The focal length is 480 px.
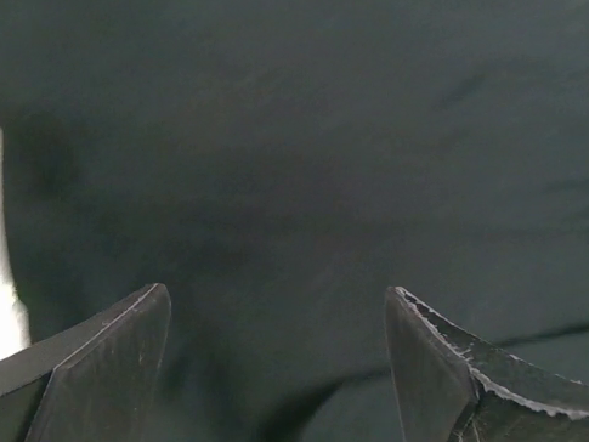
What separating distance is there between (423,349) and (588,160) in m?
0.21

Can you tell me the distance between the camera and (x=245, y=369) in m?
0.23

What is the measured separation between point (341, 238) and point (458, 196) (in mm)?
66

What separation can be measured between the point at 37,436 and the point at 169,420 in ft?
0.55

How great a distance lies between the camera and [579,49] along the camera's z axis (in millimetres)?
248

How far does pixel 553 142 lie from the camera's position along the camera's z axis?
0.827 feet

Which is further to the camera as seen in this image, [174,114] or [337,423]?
[337,423]

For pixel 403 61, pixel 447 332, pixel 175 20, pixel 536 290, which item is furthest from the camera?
pixel 536 290

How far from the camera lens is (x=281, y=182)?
22.3 cm

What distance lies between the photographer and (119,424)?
107 mm

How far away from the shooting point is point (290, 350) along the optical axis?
0.772 feet

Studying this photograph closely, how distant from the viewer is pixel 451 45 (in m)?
0.23

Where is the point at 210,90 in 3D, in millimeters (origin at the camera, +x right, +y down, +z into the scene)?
(-37, -58, 210)

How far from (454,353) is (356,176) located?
0.485ft

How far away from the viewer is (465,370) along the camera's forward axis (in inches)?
3.26

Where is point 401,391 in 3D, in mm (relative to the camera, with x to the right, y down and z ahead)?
(28, 45, 125)

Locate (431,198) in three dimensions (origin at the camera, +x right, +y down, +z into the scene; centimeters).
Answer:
(7.0, -1.2, 24.1)

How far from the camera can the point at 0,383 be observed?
7.5cm

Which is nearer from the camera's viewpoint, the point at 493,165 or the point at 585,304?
the point at 493,165

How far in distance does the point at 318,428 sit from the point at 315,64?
181 mm

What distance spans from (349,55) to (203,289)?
0.13 m

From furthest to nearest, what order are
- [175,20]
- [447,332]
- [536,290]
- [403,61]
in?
[536,290] > [403,61] > [175,20] > [447,332]

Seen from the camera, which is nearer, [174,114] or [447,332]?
[447,332]
